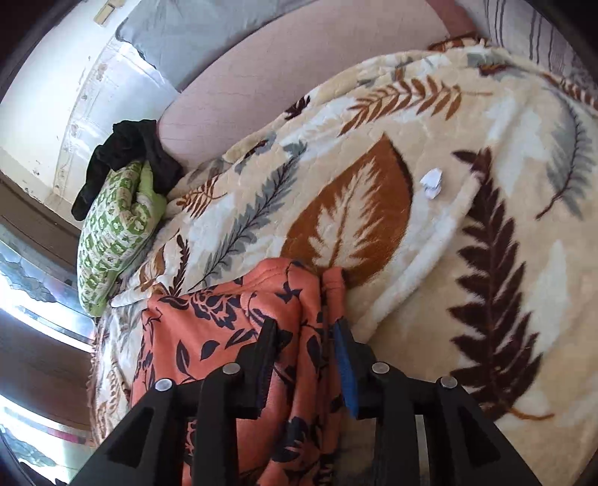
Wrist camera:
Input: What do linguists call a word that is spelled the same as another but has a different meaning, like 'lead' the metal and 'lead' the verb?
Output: Such a word is called a homograph.
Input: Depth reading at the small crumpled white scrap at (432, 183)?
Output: 6.2 in
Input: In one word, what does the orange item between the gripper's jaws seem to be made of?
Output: Fabric
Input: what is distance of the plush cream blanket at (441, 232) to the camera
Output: 5.3 in
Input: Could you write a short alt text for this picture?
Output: A black two-jawed gripper reaches toward a folded orange cloth with dark floral prints on a leaf-patterned blanket.
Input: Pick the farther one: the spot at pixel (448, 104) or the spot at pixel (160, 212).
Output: the spot at pixel (160, 212)
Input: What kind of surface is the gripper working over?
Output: It is working over a soft, plush blanket with a leaf pattern.
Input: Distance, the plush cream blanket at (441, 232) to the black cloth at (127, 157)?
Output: 26.3 in
